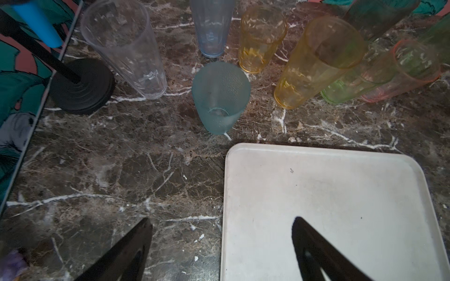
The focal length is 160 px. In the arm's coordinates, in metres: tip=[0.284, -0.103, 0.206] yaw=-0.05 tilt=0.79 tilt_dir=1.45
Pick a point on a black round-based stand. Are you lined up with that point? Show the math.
Black round-based stand: pixel (80, 97)
Spot straight below the gripper: (210, 203)
Error right in the picture: about -0.252 m
Error up in the picture: about 0.179 m
Picture right, in the arm's axes = (cos(yaw), sin(yaw)) = (cos(-0.05), sin(-0.05)) = (0.999, -0.050)
Picture up, in the arm's axes = (-sin(yaw), cos(yaw)) = (0.050, 0.999)
Move = error right * picture right + error up * picture up = -0.252 * (0.999, -0.050) + 0.179 * (0.050, 0.999) = (-0.243, 0.191) m
New position = tip + move = (0.284, -0.103) + (-0.243, 0.191) = (0.041, 0.088) m
Distance to move = sqrt((-0.243)^2 + 0.191^2) = 0.309 m
Lined up (within 0.02 m)? 0.309 >= 0.02, so no
